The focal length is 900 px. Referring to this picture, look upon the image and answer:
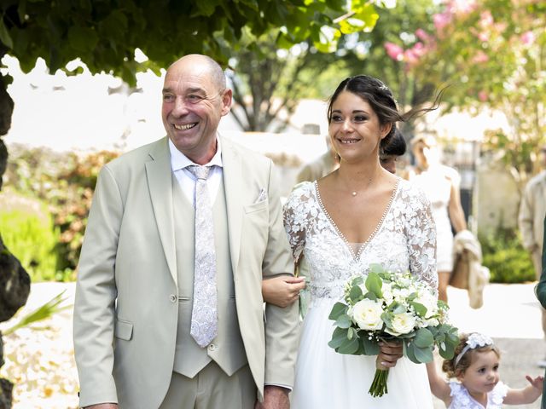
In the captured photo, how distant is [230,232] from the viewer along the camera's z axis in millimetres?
3615

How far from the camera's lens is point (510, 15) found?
16.9 metres

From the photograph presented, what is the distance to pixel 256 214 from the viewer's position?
374 cm

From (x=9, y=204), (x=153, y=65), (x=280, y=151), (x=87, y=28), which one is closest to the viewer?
(x=87, y=28)

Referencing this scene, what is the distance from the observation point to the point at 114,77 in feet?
21.4

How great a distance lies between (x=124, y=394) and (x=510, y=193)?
18950mm

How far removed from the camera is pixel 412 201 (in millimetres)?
4145

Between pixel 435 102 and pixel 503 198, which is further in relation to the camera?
pixel 503 198

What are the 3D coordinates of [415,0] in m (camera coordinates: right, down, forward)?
(3.89, -5.60, 24.66)

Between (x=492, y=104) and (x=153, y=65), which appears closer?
(x=153, y=65)

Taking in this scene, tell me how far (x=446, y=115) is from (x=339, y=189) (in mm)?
22241

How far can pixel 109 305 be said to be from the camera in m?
3.56

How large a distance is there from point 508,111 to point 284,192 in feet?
26.5

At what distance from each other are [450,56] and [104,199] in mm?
16783

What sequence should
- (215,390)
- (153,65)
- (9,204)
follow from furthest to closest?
(9,204)
(153,65)
(215,390)

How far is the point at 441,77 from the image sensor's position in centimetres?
2117

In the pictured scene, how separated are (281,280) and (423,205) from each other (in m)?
0.82

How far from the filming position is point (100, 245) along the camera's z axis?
353cm

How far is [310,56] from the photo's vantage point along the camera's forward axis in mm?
24547

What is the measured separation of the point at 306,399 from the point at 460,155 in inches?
803

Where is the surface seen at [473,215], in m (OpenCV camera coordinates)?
(4.80, 0.26, 21.59)

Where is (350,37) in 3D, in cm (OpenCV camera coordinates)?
(217, -472, 2531)

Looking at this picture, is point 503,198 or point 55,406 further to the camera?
point 503,198
